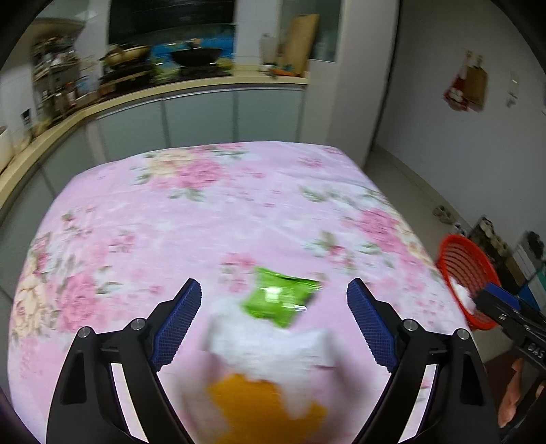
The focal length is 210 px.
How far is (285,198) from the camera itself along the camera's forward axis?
300 mm

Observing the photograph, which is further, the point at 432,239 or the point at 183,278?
the point at 432,239

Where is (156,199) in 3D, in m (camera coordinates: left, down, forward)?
(0.173, -0.040, 0.278)

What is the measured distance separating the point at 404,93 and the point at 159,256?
7.946 feet

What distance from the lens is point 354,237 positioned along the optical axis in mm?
256

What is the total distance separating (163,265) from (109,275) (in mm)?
74

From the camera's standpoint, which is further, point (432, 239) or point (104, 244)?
point (432, 239)

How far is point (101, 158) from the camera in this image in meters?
0.791

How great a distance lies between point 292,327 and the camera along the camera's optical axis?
177 mm

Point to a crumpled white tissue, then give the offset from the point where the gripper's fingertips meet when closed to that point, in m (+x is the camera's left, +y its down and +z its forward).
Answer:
(269,345), offset (0.002, 0.068, 0.033)

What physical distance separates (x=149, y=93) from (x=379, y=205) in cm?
102.0

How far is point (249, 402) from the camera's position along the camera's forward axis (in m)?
0.116

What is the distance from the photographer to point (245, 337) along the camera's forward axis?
6.56 inches

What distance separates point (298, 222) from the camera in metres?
0.270

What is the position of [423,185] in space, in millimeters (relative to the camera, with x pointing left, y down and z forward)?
(-1530, -422, 1698)

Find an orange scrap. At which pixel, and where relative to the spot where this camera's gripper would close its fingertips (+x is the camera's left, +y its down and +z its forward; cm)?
(262, 402), offset (0.7, 9.7, -1.4)

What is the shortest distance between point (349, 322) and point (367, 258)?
0.088 m

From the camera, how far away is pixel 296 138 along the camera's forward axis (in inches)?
46.52

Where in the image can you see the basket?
[460, 269]

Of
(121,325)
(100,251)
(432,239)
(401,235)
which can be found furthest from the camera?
(432,239)

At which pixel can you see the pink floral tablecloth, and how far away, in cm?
(191, 212), 26.8 cm

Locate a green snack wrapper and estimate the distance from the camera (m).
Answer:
(280, 296), 0.172 m
